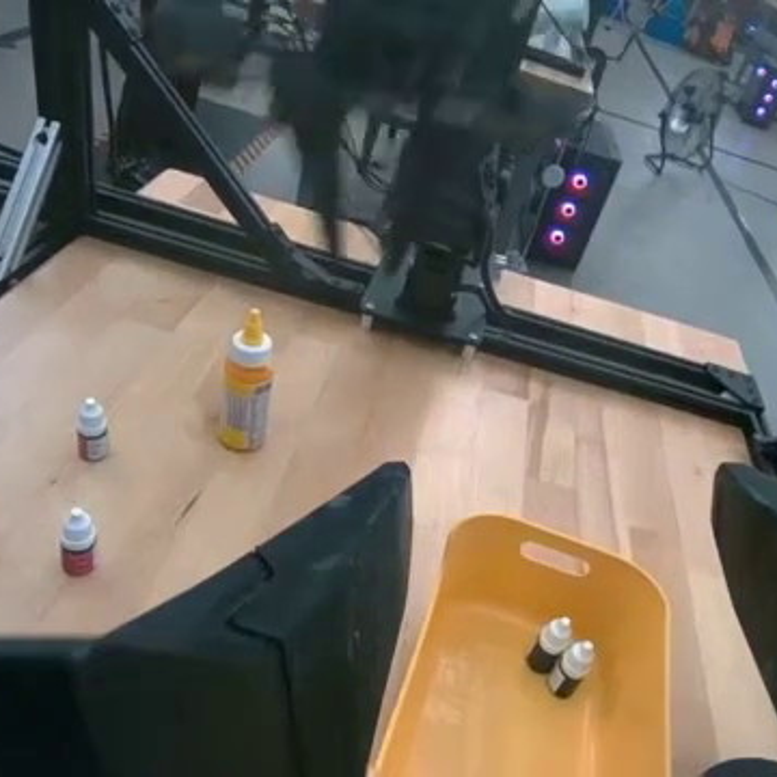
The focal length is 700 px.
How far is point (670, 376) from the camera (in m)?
0.781
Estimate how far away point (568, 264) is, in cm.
289.9
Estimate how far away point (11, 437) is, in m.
0.484
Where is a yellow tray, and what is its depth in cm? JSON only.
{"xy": [482, 724], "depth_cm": 42.0}
